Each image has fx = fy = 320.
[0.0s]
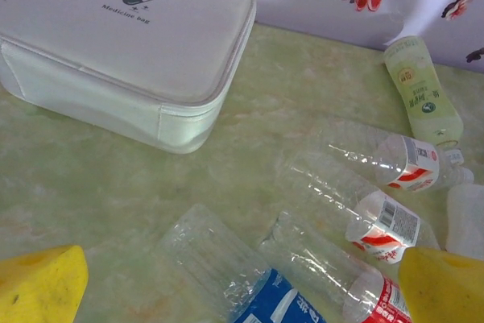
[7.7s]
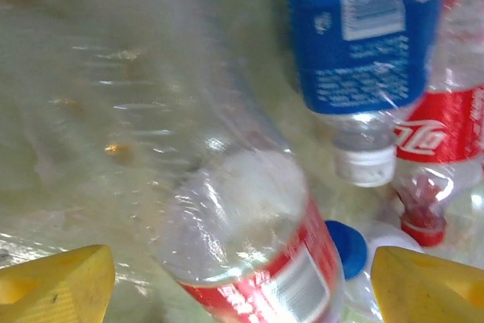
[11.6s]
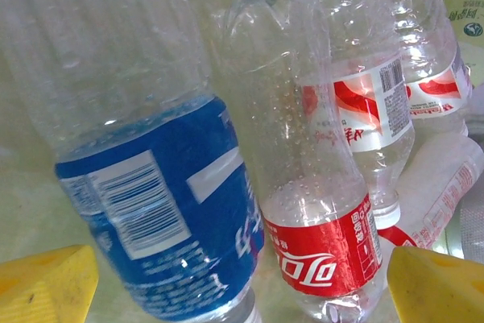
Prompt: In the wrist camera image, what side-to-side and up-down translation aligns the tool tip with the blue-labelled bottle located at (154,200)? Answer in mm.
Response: 28 mm to the left, then 9 mm up

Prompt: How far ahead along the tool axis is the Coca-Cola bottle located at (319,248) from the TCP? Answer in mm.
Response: around 47 mm

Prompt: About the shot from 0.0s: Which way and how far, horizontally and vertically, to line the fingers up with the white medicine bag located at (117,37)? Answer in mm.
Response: 127 mm to the left, then 10 mm up

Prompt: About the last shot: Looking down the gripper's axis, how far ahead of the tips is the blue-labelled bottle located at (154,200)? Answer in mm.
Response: around 9 mm

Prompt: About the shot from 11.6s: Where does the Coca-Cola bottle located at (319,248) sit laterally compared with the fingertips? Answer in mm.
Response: 40 mm to the right

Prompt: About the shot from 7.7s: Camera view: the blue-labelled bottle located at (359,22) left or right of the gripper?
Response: right

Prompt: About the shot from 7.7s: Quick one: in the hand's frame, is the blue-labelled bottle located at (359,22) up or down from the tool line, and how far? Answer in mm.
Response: 54 mm up

